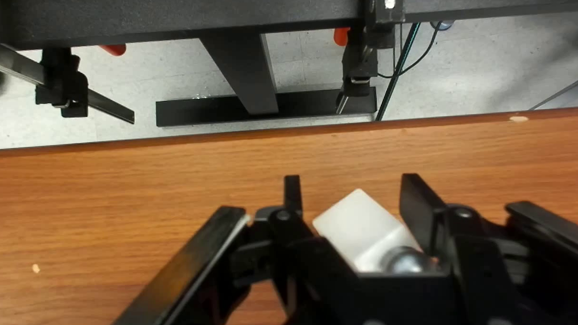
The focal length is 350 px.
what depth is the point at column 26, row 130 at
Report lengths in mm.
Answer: About 1010 millimeters from the camera.
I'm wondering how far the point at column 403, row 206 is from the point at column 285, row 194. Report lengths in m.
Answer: About 0.062 meters.
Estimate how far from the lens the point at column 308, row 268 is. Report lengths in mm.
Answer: 90 millimeters, roughly.
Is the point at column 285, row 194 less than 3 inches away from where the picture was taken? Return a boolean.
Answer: False
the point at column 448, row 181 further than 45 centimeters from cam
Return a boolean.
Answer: False
